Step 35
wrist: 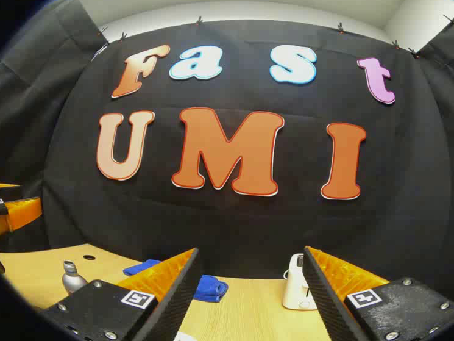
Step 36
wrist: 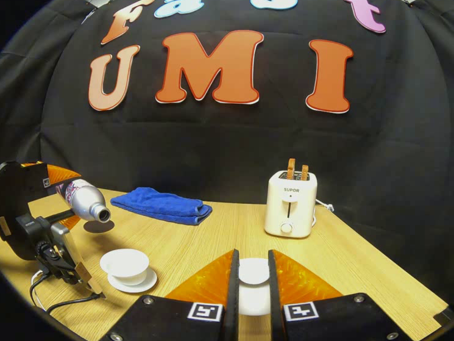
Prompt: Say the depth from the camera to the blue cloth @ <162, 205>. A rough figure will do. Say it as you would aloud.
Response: Six hundred fifteen millimetres

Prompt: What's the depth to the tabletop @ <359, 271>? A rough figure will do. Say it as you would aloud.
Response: Two hundred sixty-eight millimetres

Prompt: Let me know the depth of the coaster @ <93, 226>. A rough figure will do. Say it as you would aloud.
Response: Four hundred fifty-four millimetres

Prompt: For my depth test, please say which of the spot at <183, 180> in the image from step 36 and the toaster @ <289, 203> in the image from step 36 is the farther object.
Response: The spot at <183, 180> in the image from step 36

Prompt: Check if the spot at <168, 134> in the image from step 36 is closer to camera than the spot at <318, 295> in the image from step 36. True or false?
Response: False

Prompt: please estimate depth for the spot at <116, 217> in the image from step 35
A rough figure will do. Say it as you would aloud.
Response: Six hundred ninety-four millimetres

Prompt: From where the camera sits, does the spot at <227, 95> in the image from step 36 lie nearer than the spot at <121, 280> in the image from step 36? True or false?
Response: False

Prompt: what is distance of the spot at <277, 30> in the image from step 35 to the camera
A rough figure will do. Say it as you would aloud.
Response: Six hundred ninety-eight millimetres

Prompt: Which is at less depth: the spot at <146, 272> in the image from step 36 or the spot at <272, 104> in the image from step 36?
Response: The spot at <146, 272> in the image from step 36

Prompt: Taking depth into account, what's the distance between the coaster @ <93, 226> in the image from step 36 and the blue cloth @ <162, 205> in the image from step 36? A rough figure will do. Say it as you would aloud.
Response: Two hundred forty-nine millimetres

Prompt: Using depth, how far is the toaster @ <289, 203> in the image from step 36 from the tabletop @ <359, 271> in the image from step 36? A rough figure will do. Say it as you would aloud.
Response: Two hundred forty-two millimetres

